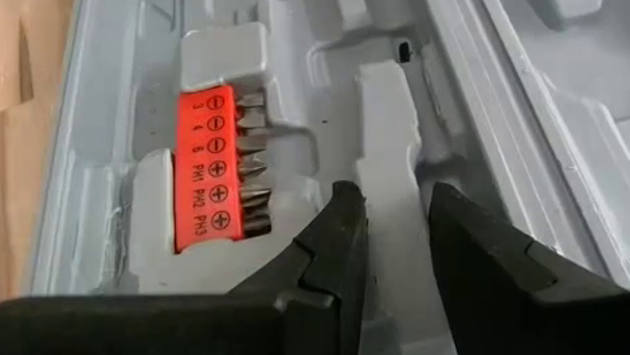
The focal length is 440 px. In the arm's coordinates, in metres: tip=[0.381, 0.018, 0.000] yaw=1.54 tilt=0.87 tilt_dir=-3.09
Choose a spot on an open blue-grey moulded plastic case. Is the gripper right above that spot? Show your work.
Open blue-grey moulded plastic case: at (321, 38)
Going straight down, the gripper lands at: (404, 206)
Gap right in the picture ≈ -0.025 m
Gap up in the picture ≈ 0.060 m
Picture right, in the arm's axes = (cos(yaw), sin(yaw)) = (cos(1.54), sin(1.54)) = (0.031, 1.000)
Picture up, in the arm's axes = (-sin(yaw), cos(yaw)) = (-1.000, 0.031)
Move = gap right · picture right + gap up · picture up = -0.025 · (0.031, 1.000) + 0.060 · (-1.000, 0.031) = (-0.061, -0.023) m
Goal = tip + move = (0.381, 0.018) + (-0.061, -0.023) = (0.320, -0.005) m
Distance to move = √((-0.061)² + (-0.023)²) = 0.065 m
Lined up (within 0.02 m)? 0.065 ≥ 0.02, so no
